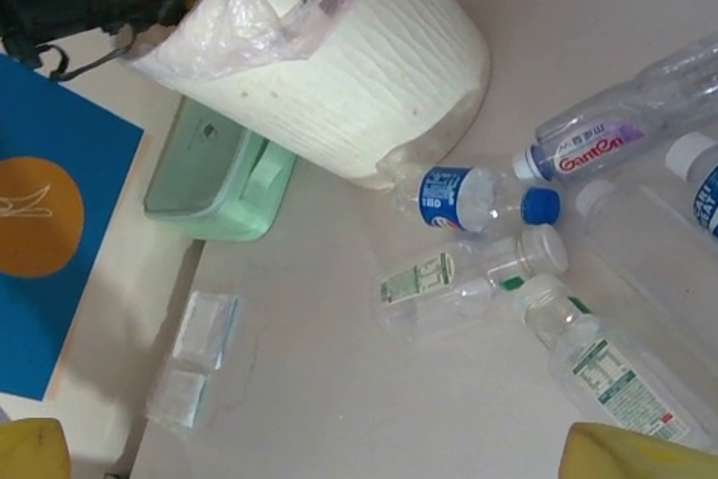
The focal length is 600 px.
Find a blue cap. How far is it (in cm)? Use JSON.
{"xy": [542, 202], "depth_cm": 47.6}
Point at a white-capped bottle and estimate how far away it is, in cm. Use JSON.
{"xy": [443, 288], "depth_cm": 48.1}
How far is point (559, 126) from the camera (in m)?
0.465
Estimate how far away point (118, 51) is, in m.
0.542
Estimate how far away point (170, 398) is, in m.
0.799
